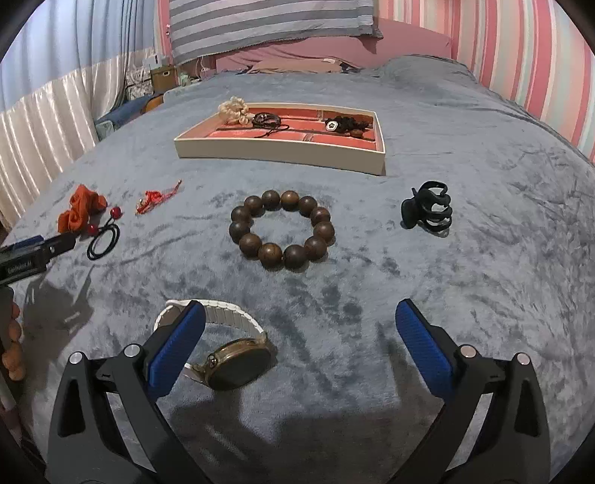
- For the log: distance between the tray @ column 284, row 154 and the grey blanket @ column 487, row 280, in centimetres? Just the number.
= 28.9
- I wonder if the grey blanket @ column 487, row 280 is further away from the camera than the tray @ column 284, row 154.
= no
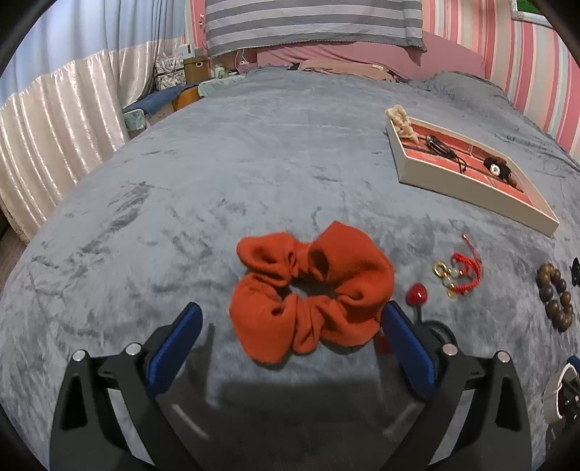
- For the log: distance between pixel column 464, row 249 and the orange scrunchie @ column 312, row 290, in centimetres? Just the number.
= 15.3
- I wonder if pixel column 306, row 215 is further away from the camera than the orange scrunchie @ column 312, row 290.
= yes
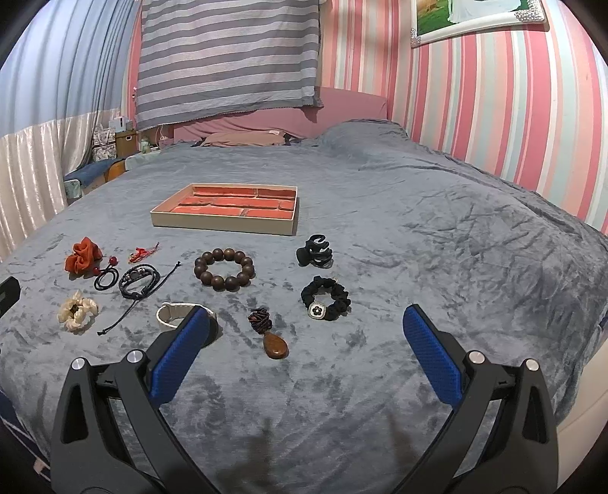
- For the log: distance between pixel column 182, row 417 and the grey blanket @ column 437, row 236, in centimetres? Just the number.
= 52.4
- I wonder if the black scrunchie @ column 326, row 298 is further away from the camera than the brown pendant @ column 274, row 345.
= yes
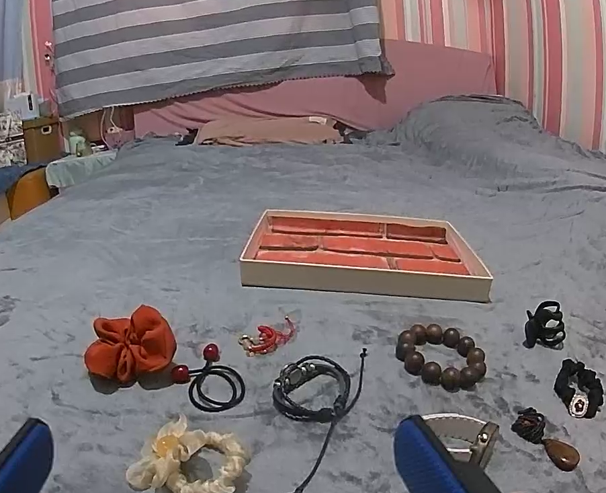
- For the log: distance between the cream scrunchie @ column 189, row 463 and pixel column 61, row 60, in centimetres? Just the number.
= 230.7
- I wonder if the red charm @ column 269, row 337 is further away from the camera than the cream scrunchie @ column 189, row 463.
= yes
